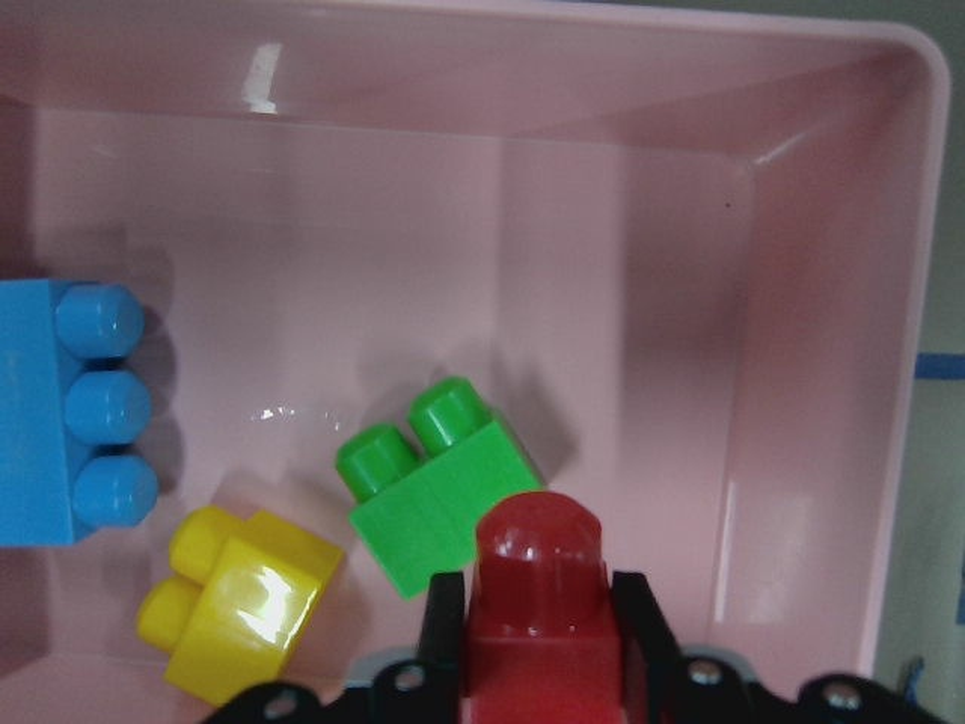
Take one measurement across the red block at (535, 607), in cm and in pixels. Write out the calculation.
Physical size ≈ 2.9 cm
Edges: (471, 607), (611, 607)
Apparent size = 611 - 471 = 140 px
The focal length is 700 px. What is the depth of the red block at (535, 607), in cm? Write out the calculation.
Distance = focal length · physical size / apparent size = 700 · 2.9 / 140 = 14.5 cm
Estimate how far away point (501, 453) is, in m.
0.243
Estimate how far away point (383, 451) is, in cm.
25.0
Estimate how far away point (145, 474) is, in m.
0.266
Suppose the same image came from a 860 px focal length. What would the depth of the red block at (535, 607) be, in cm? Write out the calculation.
Distance = focal length · physical size / apparent size = 860 · 2.9 / 140 = 17.8 cm
